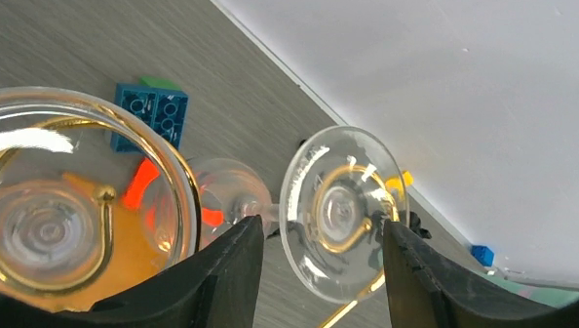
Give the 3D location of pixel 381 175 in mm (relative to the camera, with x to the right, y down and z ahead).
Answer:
(42, 5, 187)

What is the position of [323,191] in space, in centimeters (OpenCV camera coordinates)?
(1.4, 1.1, 17.1)

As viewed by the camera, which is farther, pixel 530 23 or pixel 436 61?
pixel 436 61

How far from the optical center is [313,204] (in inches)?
6.63

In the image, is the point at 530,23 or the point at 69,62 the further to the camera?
the point at 69,62

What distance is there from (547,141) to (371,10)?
293 millimetres

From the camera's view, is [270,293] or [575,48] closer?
[575,48]

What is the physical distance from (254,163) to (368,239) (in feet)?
1.261

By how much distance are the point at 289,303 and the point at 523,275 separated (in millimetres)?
656

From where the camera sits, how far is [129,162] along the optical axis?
0.460 m

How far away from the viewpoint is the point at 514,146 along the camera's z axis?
0.567 m

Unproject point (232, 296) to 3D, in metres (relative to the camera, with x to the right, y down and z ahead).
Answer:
(-0.014, 0.032, 0.103)

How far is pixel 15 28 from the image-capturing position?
0.411m

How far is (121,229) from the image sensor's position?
446 mm

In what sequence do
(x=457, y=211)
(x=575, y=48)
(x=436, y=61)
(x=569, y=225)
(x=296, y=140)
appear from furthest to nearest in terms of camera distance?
(x=457, y=211) → (x=569, y=225) → (x=296, y=140) → (x=436, y=61) → (x=575, y=48)

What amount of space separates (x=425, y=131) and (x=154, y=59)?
15.09 inches

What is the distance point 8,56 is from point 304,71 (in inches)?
13.65

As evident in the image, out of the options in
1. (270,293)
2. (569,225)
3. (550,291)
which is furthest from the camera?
(550,291)

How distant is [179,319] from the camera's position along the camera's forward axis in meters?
0.069

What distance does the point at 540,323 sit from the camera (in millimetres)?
40

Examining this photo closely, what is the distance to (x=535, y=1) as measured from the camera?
0.383 metres

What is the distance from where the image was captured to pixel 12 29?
16.12 inches

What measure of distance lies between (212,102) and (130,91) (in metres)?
0.130
